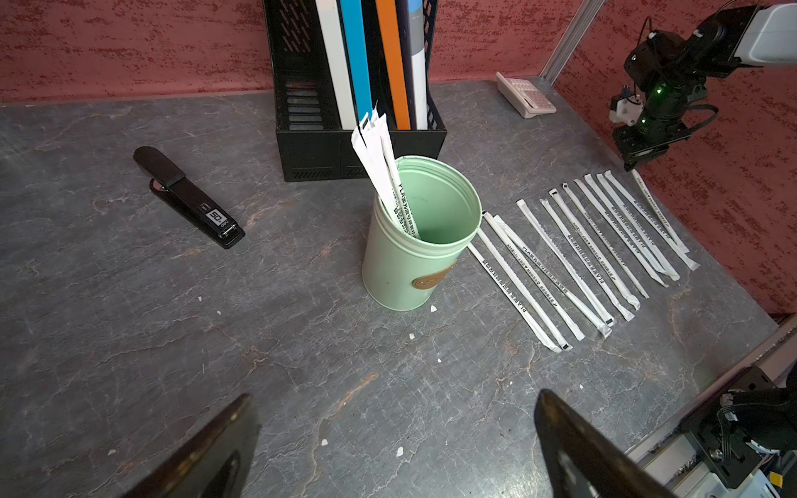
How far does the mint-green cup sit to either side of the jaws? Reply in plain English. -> I'd say 1.0 centimeters to the right.
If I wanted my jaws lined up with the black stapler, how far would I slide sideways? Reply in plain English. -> It's 27.4 centimeters to the left.
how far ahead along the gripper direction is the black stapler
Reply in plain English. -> I'd say 27.5 centimeters.
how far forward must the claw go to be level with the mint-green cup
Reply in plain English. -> Roughly 17.4 centimeters.
